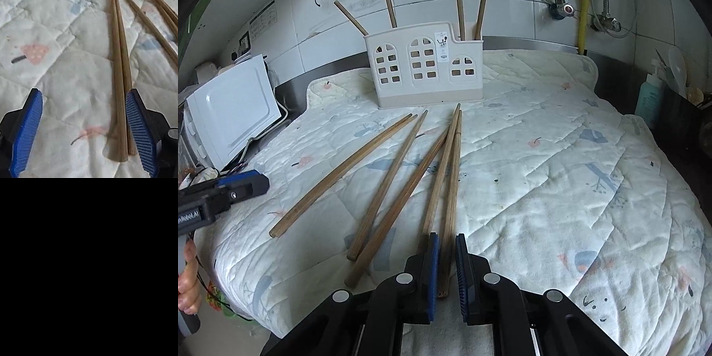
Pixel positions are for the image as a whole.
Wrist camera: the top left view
Q1. Give an estimate of the distance between point (68, 6) and point (21, 23).
[1] 5 inches [2] 3 inches [3] 1 inch [4] 9 inches
A1. 2

Q2. what is distance of point (69, 10) to the camera
[1] 18 inches [2] 10 inches
A2. 2

Q3. Do you think point (21, 23) or point (98, 134) is closer to the camera?
[1] point (98, 134) [2] point (21, 23)
A3. 1

Q4. Give me the range from the camera to point (68, 6).
[1] 25 inches [2] 10 inches [3] 16 inches [4] 40 inches
A4. 2

Q5. Range to point (114, 12)?
[1] 6 inches [2] 10 inches
A5. 2

Q6. Point (73, 138) from point (156, 59), distance?
[1] 3 inches [2] 5 inches
A6. 2

Q7. Point (156, 59) or point (73, 138): which one is farther away from the camera?
[1] point (73, 138) [2] point (156, 59)
A7. 2

Q8. What's the spatial distance between point (114, 12) and point (69, 10) in inches? A rough figure will do.
A8. 2 inches.

